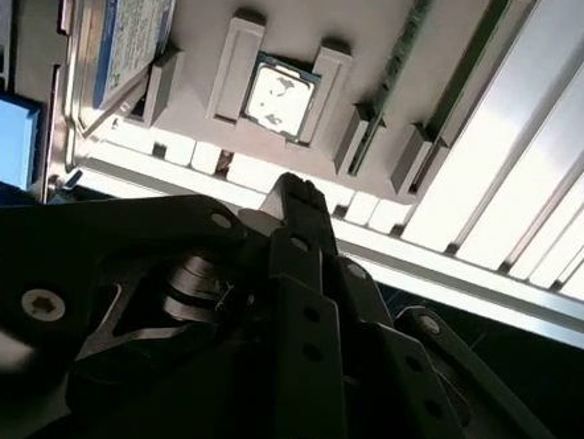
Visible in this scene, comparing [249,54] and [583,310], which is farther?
[583,310]

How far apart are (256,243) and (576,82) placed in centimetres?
25.1

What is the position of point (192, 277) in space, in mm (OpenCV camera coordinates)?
(-21, 12, 109)

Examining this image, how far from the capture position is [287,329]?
0.287 feet

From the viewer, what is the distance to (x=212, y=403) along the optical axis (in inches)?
2.95

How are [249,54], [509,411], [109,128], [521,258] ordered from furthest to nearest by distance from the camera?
[521,258], [249,54], [109,128], [509,411]

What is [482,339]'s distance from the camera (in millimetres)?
1490

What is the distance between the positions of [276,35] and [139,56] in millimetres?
84

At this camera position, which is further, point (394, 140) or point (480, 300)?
point (480, 300)

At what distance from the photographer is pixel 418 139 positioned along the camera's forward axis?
0.954ft

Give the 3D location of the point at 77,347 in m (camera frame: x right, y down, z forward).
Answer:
(-0.030, 0.018, 0.070)

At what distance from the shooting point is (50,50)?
13.8 cm

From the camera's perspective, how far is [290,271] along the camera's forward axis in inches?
4.42

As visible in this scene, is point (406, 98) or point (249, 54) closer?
point (249, 54)

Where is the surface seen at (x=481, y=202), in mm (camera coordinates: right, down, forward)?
(118, -10, 335)

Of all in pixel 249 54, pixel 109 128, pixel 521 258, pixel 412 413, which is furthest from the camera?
pixel 521 258

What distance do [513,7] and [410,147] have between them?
83 mm

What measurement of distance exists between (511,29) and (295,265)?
229 millimetres

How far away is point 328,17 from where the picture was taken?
0.903ft

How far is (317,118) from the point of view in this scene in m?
0.29

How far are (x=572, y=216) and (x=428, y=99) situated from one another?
0.13 metres

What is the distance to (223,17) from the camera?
27.4cm

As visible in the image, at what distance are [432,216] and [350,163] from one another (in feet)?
0.27
